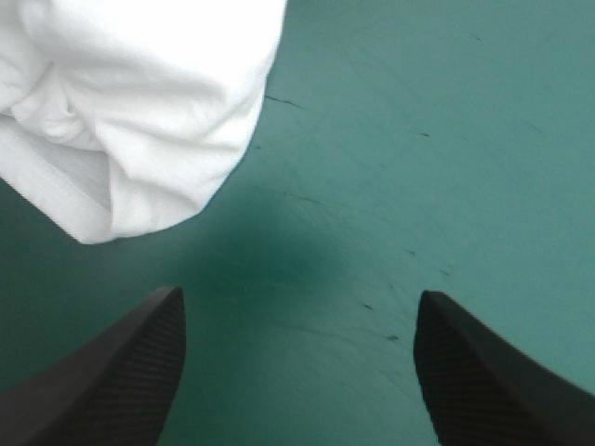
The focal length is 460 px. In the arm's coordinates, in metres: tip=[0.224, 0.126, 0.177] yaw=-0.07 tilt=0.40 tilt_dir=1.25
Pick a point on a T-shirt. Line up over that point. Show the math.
T-shirt: at (139, 102)
Where the gripper would land: (276, 272)
Error right in the picture ≈ -0.056 m
Error up in the picture ≈ 0.070 m
Picture right, in the arm's axes = (cos(yaw), sin(yaw)) = (cos(-0.07), sin(-0.07)) = (0.998, -0.070)
Picture up, in the arm's axes = (-sin(yaw), cos(yaw)) = (0.070, 0.998)
Move = error right × picture right + error up × picture up = -0.056 × (0.998, -0.070) + 0.070 × (0.070, 0.998) = (-0.051, 0.074) m
New position = tip + move = (0.224, 0.126) + (-0.051, 0.074) = (0.173, 0.200) m
Distance to move = √((-0.051)² + 0.074²) = 0.090 m
Lined up before moving (within 0.02 m)? 0.090 ≥ 0.02, so no
